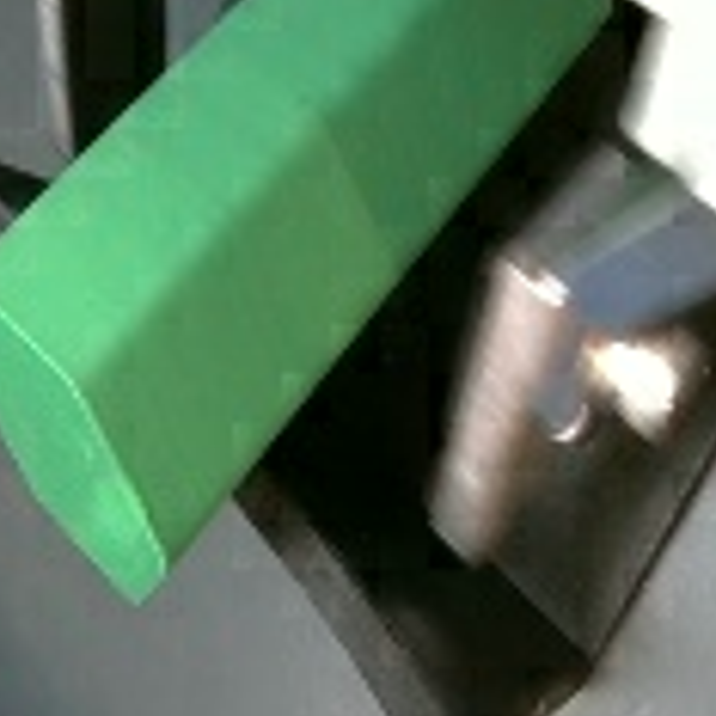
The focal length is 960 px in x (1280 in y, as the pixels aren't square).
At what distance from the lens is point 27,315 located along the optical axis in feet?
0.346

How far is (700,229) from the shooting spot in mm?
105

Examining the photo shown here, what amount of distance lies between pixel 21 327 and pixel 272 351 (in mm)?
29

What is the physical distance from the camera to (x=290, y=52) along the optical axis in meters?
0.126

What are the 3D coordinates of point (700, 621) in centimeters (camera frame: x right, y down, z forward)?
(5.7, 3.4, 16.9)

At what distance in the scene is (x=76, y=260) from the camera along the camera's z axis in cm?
10.9

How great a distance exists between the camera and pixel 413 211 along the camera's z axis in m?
0.130

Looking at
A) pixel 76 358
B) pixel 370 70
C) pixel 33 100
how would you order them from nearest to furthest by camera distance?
pixel 76 358 → pixel 370 70 → pixel 33 100

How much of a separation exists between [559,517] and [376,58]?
0.075 metres

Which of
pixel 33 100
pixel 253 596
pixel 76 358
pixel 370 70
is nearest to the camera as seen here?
pixel 76 358

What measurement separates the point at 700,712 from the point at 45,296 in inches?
4.80

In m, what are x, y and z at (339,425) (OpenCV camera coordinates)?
(-0.004, 0.010, 0.185)

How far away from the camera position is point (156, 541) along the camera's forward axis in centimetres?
10.7

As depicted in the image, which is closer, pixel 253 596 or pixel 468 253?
pixel 468 253

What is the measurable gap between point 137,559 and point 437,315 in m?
0.084

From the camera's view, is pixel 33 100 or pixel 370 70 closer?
pixel 370 70

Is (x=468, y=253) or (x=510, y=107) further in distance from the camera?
(x=468, y=253)

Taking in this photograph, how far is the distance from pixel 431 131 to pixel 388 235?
0.042 feet

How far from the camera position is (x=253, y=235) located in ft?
0.376

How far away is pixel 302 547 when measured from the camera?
0.135 meters

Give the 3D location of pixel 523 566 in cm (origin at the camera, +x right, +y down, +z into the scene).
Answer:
(2.9, 2.8, 17.5)

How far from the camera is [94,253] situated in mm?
109

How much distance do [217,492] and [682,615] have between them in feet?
0.313
